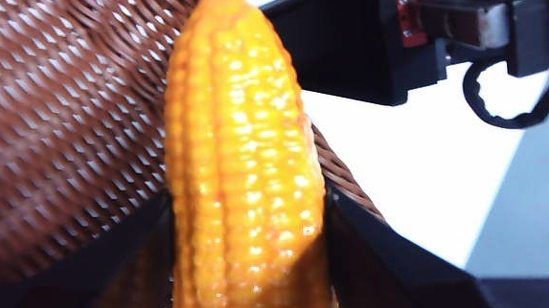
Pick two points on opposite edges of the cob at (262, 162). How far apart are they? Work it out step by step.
Real size ≈ 4.3 cm
Edge pixels: (167, 167), (317, 160)
Size in the image = √((317 − 167)² + (167 − 160)²) = 150 px
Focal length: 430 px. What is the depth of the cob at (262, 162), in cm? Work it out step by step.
Distance from the camera = focal length × real size ÷ size in the image = 430 × 4.3 ÷ 150 = 12.3 cm
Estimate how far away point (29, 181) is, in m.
0.204
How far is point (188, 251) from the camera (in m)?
0.116
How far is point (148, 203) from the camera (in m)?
0.115
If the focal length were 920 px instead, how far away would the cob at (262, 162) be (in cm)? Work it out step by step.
Distance from the camera = focal length × real size ÷ size in the image = 920 × 4.3 ÷ 150 = 26.4 cm
